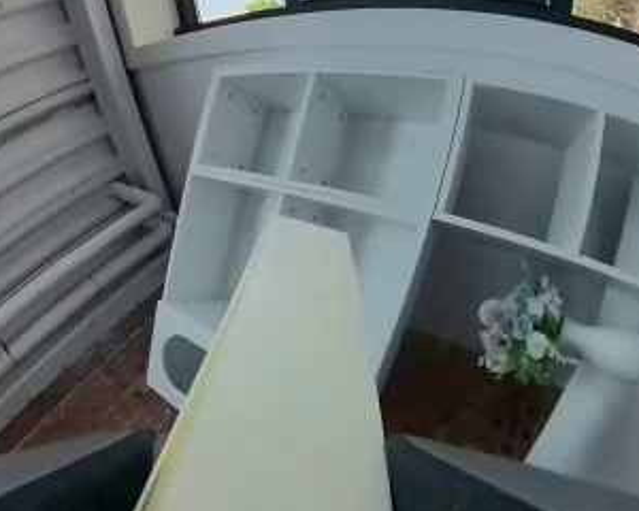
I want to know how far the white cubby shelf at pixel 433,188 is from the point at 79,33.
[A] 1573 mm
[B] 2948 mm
A
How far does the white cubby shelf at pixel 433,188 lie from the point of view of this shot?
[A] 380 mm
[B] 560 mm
B
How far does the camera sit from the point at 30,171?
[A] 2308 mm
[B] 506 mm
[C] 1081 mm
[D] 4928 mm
C
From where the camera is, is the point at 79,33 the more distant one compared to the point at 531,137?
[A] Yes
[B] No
A
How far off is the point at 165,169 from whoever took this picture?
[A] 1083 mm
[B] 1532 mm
B
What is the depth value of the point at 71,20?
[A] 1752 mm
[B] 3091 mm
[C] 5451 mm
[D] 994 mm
D
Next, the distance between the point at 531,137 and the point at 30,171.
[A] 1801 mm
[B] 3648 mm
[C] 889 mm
A
